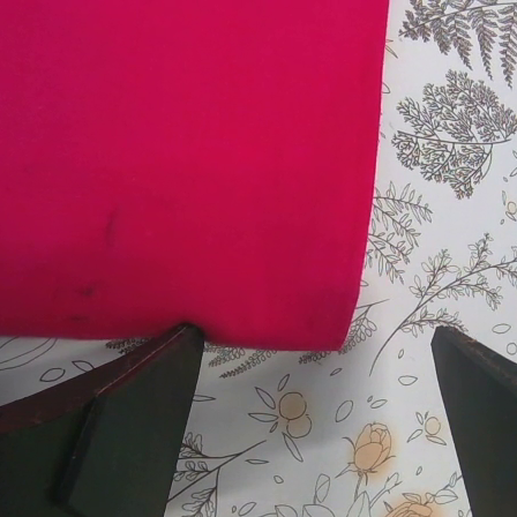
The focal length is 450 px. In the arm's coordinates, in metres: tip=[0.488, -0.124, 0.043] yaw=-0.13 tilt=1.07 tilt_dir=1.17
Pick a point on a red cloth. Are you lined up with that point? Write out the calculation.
Red cloth: at (170, 156)
Spot straight below the gripper: (299, 336)
Error right in the image ≈ -0.048 m
Error up in the image ≈ 0.054 m
Image right, in the arm's axes = (cos(yaw), sin(yaw)) = (cos(-0.13), sin(-0.13)) = (0.992, -0.130)
Image up, in the arm's axes = (-sin(yaw), cos(yaw)) = (0.130, 0.992)
Move = error right × image right + error up × image up = -0.048 × (0.992, -0.130) + 0.054 × (0.130, 0.992) = (-0.041, 0.060) m
Goal = tip + move = (0.488, -0.124) + (-0.041, 0.060) = (0.447, -0.064) m
Length of the move = √((-0.041)² + 0.060²) = 0.073 m
Lined up (within 0.02 m)? 0.073 ≥ 0.02, so no
